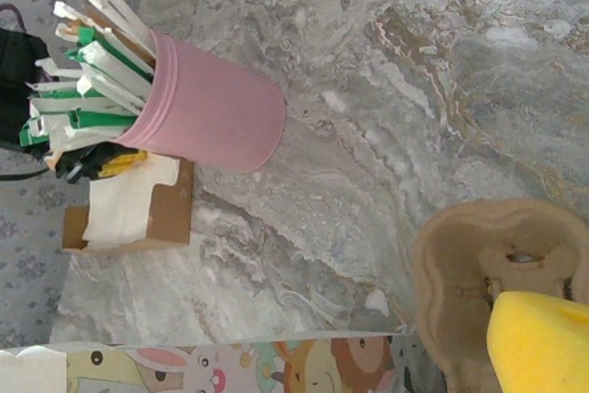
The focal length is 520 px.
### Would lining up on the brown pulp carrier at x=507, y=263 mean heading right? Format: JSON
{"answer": true}

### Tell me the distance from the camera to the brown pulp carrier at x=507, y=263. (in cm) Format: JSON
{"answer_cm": 32.6}

